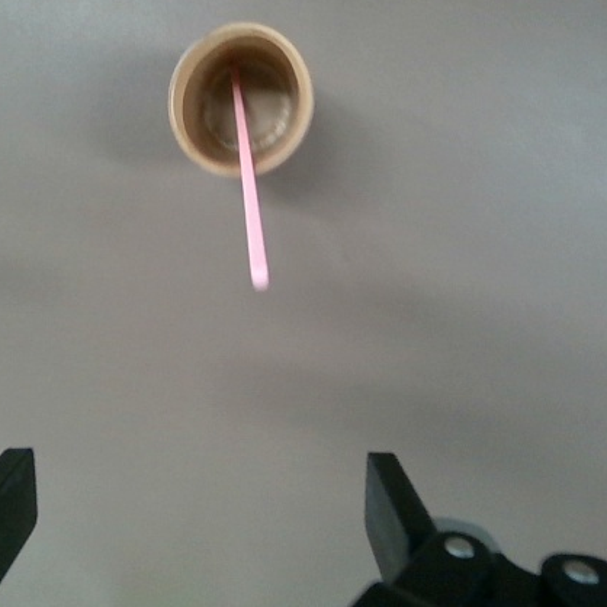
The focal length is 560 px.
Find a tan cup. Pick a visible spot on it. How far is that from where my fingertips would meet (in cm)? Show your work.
Where the fingertips would meet: at (206, 465), depth ≈ 16.4 cm
Tan cup: at (263, 90), depth ≈ 41.8 cm
Forward = object depth - fingertip depth = 41.8 - 16.4 = 25.4 cm
Right of the fingertips ≈ 2.6 cm
Down from the fingertips ≈ -18.6 cm
Distance = sqrt(forward^2 + right^2 + down^2) = sqrt(25.4^2 + 2.6^2 + (-18.6)^2) = 31.6 cm
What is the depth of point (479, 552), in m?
0.10
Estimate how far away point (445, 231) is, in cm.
44.9
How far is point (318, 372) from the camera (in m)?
0.48
